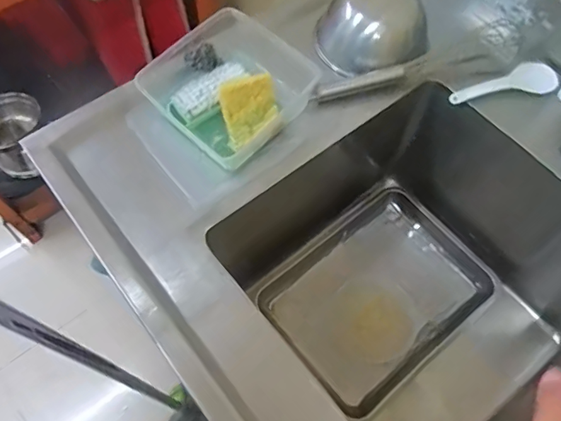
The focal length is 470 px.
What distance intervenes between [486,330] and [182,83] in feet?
2.266

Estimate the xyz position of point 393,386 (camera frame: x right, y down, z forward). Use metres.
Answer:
(0.192, 0.300, 0.802)

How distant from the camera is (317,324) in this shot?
0.849 meters

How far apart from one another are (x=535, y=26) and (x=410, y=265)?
44.7cm

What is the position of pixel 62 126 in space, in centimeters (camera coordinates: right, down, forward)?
(-31.4, -12.0, 67.5)

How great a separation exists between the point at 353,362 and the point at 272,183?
37.3 centimetres

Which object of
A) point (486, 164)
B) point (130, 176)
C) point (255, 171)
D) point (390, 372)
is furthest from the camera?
point (486, 164)

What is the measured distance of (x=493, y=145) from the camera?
91.3cm

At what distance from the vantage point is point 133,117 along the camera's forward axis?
2.284 feet

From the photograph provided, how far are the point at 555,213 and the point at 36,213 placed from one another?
1.320 m

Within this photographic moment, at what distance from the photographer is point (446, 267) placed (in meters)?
0.900

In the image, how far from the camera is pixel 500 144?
0.909m

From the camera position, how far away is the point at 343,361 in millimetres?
828

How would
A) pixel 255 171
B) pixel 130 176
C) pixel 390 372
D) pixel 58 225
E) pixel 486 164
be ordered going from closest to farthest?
pixel 255 171
pixel 130 176
pixel 390 372
pixel 486 164
pixel 58 225

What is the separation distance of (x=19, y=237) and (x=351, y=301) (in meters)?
1.128

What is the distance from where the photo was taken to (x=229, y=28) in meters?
0.721

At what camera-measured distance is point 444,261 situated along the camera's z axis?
0.907 meters

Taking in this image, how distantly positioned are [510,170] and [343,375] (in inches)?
19.66

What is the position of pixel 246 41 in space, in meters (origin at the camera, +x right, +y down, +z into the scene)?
(-0.052, -0.255, 0.715)

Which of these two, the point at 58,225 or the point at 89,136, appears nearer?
the point at 89,136

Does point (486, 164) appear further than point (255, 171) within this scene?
Yes

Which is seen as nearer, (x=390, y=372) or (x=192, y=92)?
(x=192, y=92)

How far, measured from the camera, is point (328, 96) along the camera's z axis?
0.704 metres
